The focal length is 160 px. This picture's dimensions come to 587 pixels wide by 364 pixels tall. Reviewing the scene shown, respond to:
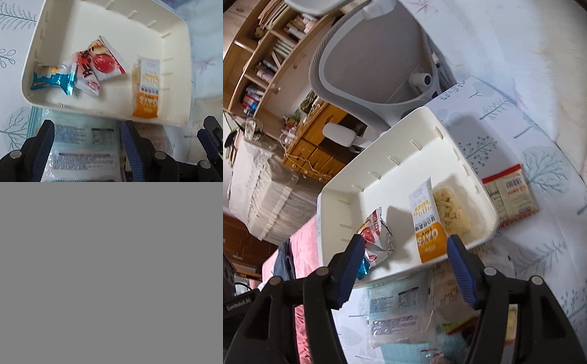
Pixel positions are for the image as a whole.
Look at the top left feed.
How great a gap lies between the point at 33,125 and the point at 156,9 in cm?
34.8

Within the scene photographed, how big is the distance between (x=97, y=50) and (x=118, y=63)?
0.141 ft

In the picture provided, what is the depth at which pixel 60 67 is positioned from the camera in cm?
24.2

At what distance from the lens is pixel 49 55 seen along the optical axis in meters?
0.268

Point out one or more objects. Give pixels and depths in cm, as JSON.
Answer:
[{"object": "blue packet", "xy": [53, 80], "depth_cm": 23.7}, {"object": "white bin", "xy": [177, 30], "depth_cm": 36.3}, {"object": "orange packet", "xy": [147, 89], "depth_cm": 30.4}, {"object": "big pale snack bag", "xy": [84, 157], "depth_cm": 23.8}]

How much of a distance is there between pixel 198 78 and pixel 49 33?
0.455 meters

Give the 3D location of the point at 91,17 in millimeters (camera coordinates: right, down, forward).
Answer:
(-38, -157, 316)

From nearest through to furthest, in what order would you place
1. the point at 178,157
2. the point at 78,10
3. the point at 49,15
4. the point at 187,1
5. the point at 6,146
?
1. the point at 6,146
2. the point at 49,15
3. the point at 78,10
4. the point at 178,157
5. the point at 187,1

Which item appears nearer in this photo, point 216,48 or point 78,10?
point 78,10

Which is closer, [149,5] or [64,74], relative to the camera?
[64,74]

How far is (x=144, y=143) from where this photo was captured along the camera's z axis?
0.094m

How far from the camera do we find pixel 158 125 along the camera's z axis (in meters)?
0.319

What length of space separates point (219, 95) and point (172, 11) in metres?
0.302

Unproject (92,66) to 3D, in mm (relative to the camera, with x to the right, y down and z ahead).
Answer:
(-30, -39, 250)

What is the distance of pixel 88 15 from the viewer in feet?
1.024

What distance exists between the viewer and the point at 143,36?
379mm

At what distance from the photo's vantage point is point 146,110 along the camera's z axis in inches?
11.93

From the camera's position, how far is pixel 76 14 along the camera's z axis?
0.299m
